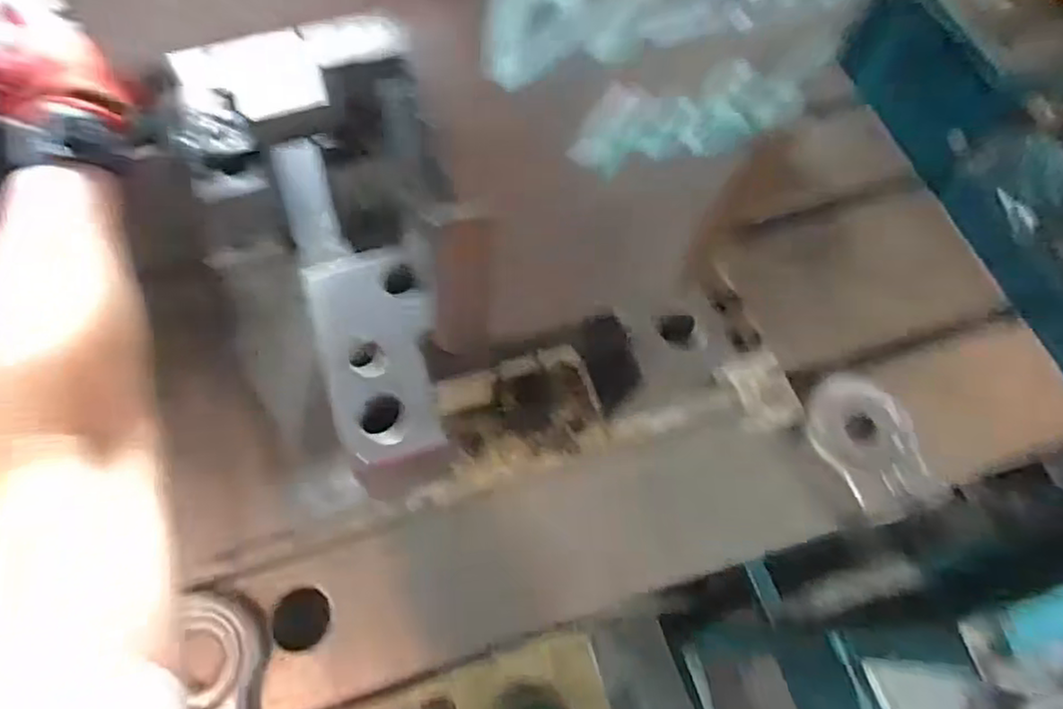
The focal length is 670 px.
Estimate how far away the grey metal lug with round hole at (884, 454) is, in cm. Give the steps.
Opposite edges: (823, 379), (926, 506)
Physical size ≈ 14.7 cm
Size in the image = √((926 - 823)² + (506 - 379)²) = 164 px
Depth = focal length × physical size / size in the image = 670 × 14.7 / 164 = 60.1 cm
